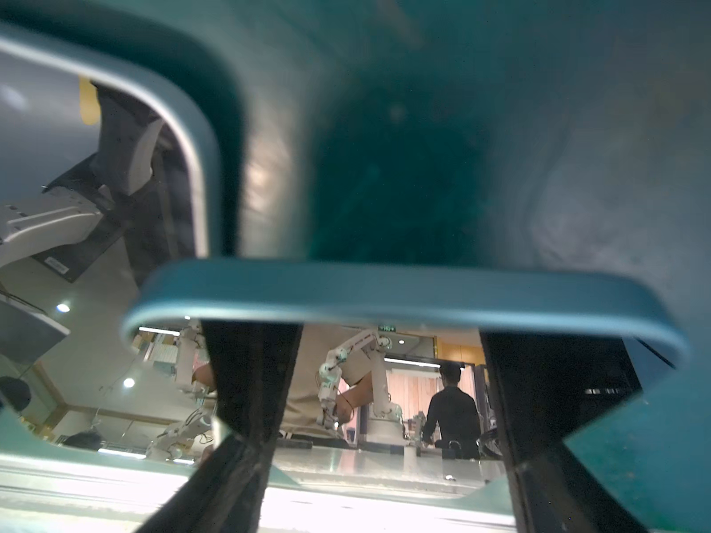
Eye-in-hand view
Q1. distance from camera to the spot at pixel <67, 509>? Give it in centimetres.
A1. It's about 18.2 centimeters away.

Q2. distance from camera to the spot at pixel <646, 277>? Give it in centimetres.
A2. It's about 7.2 centimeters away.

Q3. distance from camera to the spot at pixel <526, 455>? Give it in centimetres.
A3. It's about 7.5 centimeters away.

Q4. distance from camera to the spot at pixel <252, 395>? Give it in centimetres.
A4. It's about 7.2 centimeters away.

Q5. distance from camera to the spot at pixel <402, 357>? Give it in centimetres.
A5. It's about 9.3 centimeters away.

